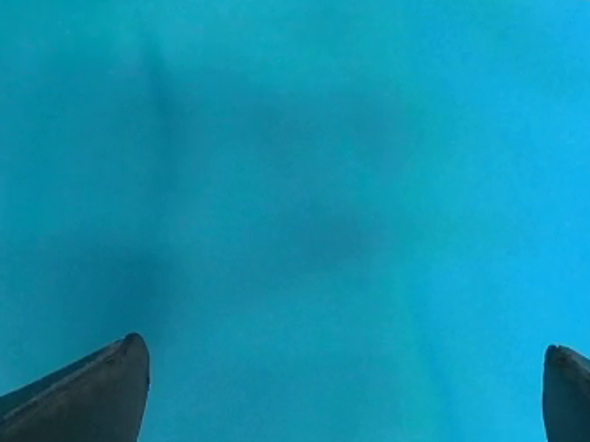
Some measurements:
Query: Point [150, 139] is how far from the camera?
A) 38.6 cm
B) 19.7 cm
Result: B
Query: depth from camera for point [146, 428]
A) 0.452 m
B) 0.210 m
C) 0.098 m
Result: B
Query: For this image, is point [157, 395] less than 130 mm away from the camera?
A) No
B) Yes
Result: A
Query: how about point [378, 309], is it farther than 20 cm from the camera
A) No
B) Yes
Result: B
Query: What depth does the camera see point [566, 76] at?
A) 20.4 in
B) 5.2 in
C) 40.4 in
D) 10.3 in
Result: D
